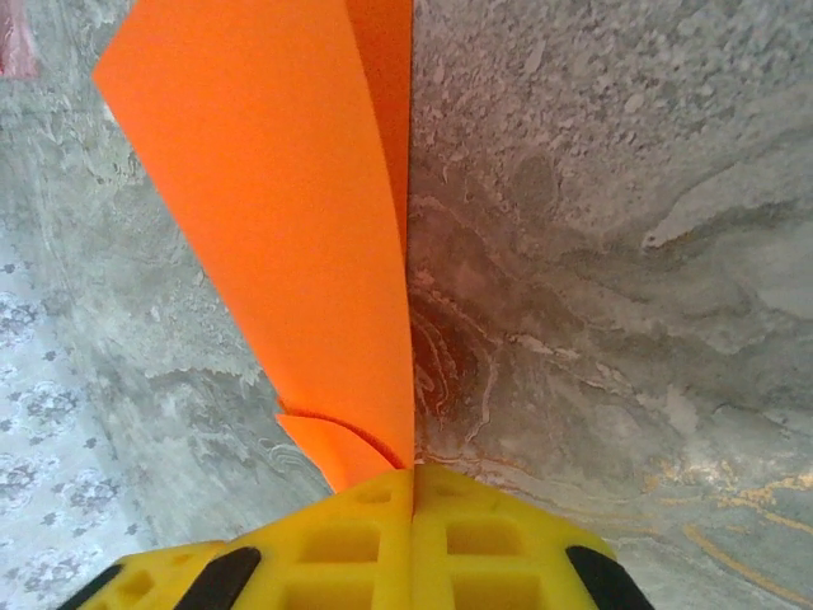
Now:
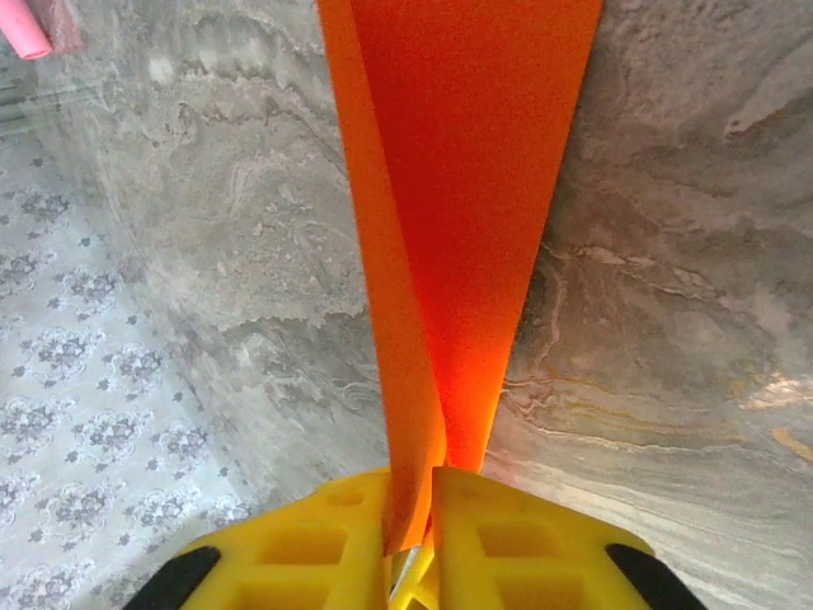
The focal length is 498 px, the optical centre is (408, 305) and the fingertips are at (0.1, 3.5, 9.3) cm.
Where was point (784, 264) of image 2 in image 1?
[692, 370]
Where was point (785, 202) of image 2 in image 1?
[692, 314]
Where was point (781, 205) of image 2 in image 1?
[689, 316]
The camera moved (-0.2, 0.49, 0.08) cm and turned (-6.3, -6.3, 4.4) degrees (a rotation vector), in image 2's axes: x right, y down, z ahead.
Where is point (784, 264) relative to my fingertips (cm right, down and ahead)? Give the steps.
Same point in image 1: (692, 370)
Lens distortion: small
Without the rotation = (692, 370) rotated by (6.3, 6.3, -4.4) degrees = (770, 292)
Parallax in y = 292 - 264 = 28 px
Pixels from centre = 292 - 305 = -13 px
Depth = (focal length * move down - pixels from centre * move ahead) / parallax = (498 * 0.49 - (-13) * 0.08) / 28 = (244.02 - (-1.04)) / 28 = 245.06 / 28 = 8.8 cm
Right of the camera = (x - centre x) * depth / focal length = (784 - 408) * 8.8 / 498 = 6.6 cm
Down from the camera = (y - centre y) * depth / focal length = (264 - 305) * 8.8 / 498 = -0.7 cm
From the fingertips = (right, down, depth) - fingertips = (6.6, -0.7, 8.8) - (0.1, 3.5, 9.3) = (6.5, -4.2, -0.5) cm
Between the fingers? no
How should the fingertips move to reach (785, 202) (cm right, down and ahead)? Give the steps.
Same point in image 1: (692, 314)
Lens distortion: small
Without the rotation = (692, 314) rotated by (6.3, 6.3, -4.4) degrees = (770, 232)
Parallax in y = 232 - 202 = 30 px
Pixels from centre = 232 - 305 = -73 px
Depth = (focal length * move down - pixels from centre * move ahead) / parallax = (498 * 0.49 - (-73) * 0.08) / 30 = (244.02 - (-5.84)) / 30 = 249.86 / 30 = 8.3 cm
Right of the camera = (x - centre x) * depth / focal length = (785 - 408) * 8.3 / 498 = 6.3 cm
Down from the camera = (y - centre y) * depth / focal length = (202 - 305) * 8.3 / 498 = -1.7 cm
From the fingertips = (right, down, depth) - fingertips = (6.3, -1.7, 8.3) - (0.1, 3.5, 9.3) = (6.2, -5.2, -1.0) cm
Between the fingers? no
